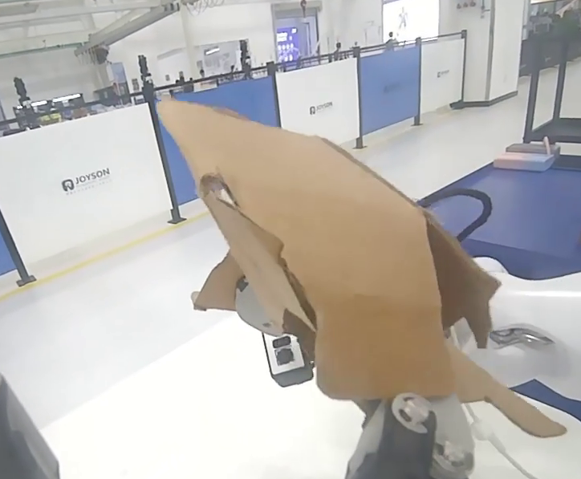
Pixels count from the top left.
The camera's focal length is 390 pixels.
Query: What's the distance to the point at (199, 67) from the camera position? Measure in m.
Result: 5.92 meters.
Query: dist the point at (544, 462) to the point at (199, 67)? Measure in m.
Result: 6.37 meters.
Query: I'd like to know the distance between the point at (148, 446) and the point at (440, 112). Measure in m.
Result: 6.85 meters.
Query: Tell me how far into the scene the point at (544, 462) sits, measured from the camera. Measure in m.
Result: 0.49 meters.
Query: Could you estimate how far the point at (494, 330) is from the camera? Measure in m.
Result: 0.33 meters.
